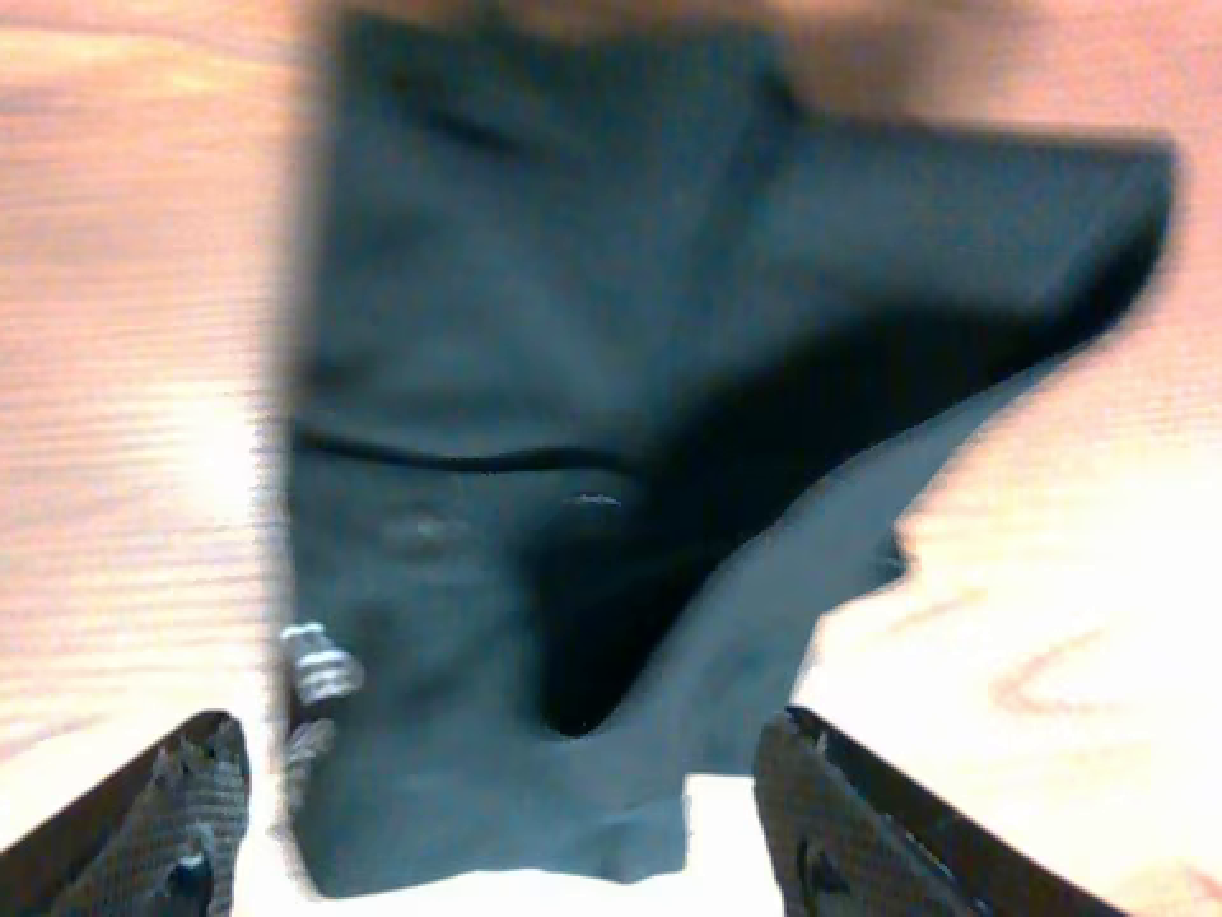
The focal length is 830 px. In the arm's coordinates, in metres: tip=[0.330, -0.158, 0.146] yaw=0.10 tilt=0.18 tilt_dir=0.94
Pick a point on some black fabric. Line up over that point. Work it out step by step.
Black fabric: at (688, 296)
Spot straight below the gripper: (438, 405)
Gap right in the picture ~ 0.073 m
Gap up in the picture ~ 0.032 m
Picture right, in the arm's axes = (cos(yaw), sin(yaw)) = (cos(0.10), sin(0.10)) = (0.995, 0.100)
Picture up, in the arm's axes = (-sin(yaw), cos(yaw)) = (-0.100, 0.995)
Move = gap right * picture right + gap up * picture up = 0.073 * (0.995, 0.100) + 0.032 * (-0.100, 0.995) = (0.069, 0.039) m
Target = tip + move = (0.330, -0.158) + (0.069, 0.039) = (0.399, -0.119) m
Distance to move = sqrt(0.069**2 + 0.039**2) = 0.079 m
Lined up to begin with (within 0.02 m)? 0.079 >= 0.02, so no
